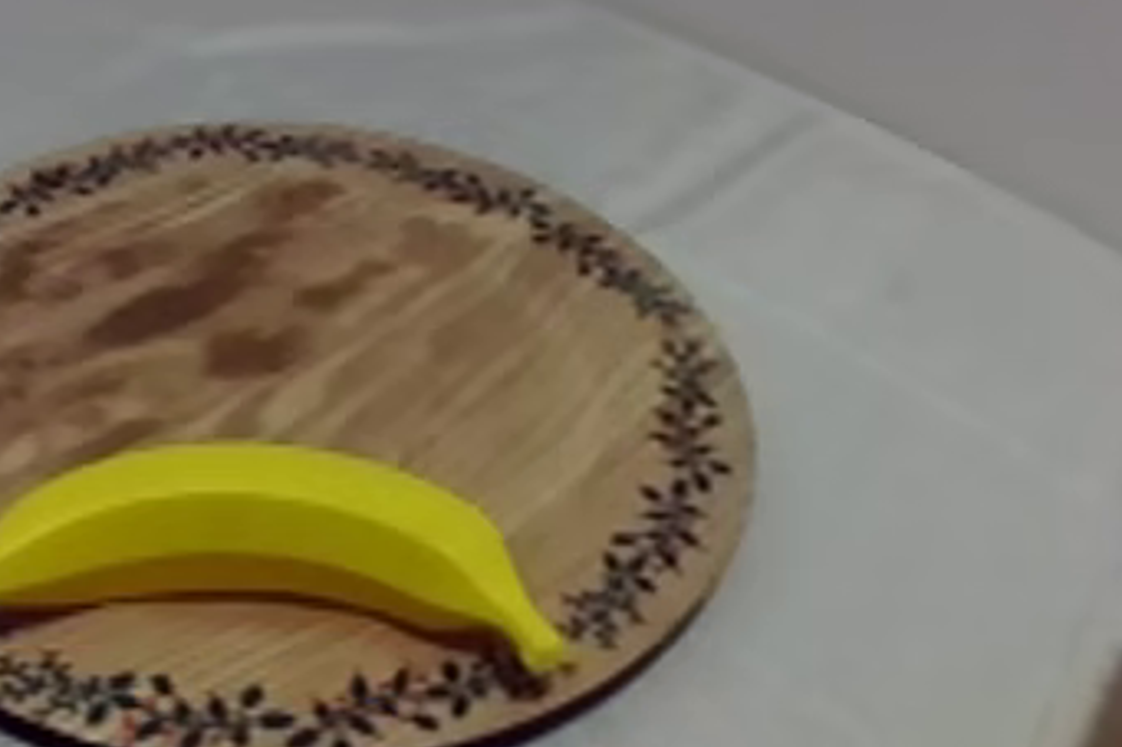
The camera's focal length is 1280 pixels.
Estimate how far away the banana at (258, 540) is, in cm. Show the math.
True span ≈ 12.8 cm
Edge pixels: (5, 510), (515, 571)
Span in pixels = √((515 - 5)² + (571 - 510)²) = 514 px
Distance from the camera = focal length · true span / span in pixels = 1280 · 12.8 / 514 = 31.9 cm
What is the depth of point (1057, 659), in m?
0.371
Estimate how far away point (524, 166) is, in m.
0.518
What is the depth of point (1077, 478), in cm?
43.5
